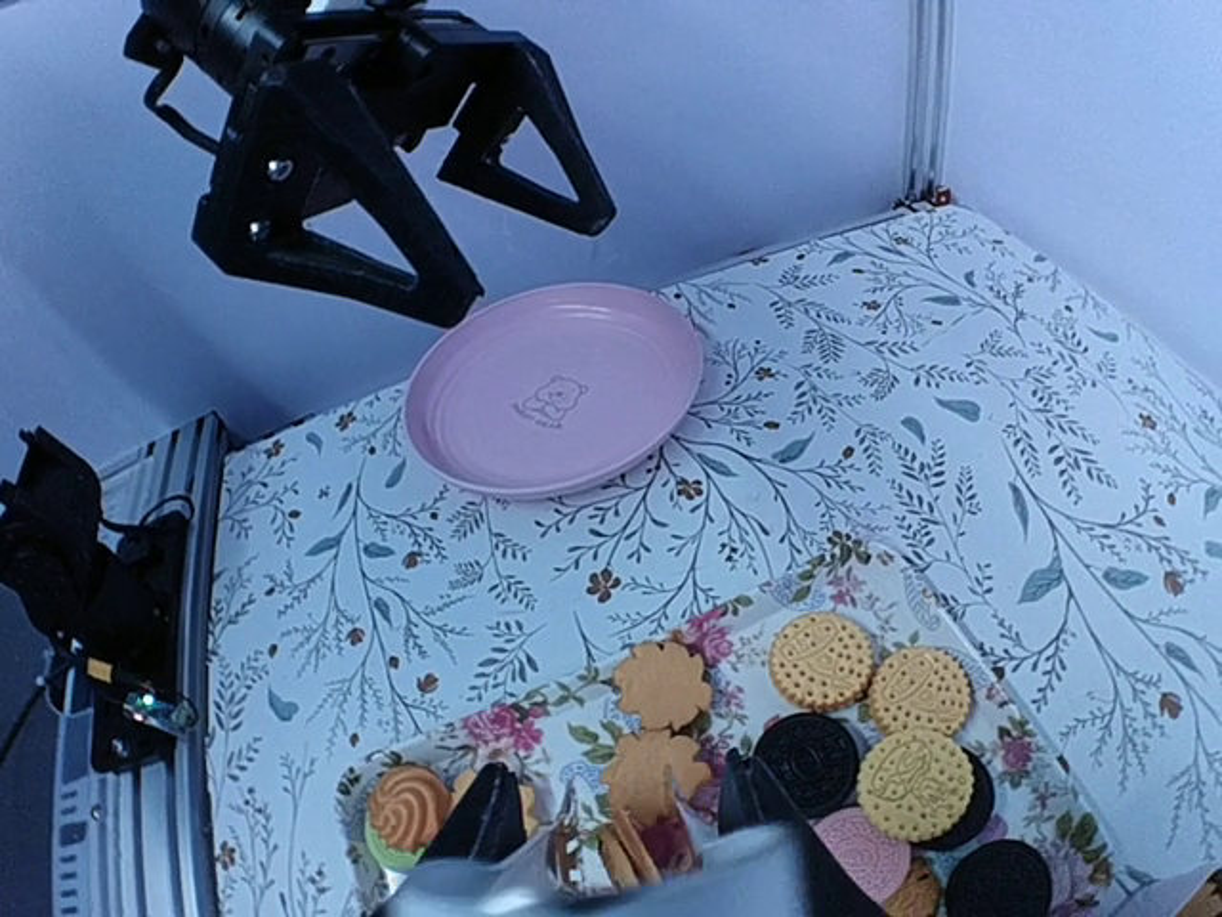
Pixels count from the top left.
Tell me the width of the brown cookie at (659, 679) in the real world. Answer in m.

0.041 metres

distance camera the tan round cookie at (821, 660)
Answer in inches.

10.6 inches

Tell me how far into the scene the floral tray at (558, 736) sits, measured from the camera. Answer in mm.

278 millimetres

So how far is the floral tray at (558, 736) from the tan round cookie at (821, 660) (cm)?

12.4 centimetres

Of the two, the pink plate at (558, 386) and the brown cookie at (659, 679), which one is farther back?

the pink plate

